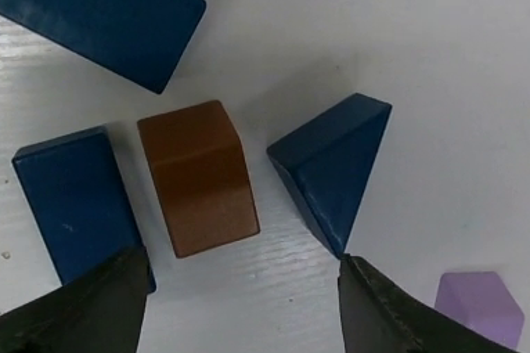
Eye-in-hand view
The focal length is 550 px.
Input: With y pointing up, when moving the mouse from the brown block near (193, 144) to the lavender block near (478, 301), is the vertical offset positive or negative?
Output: negative
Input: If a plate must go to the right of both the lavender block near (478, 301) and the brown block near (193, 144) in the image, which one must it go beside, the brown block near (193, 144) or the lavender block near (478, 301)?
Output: the lavender block
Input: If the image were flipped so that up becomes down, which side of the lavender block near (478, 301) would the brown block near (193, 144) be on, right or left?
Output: left
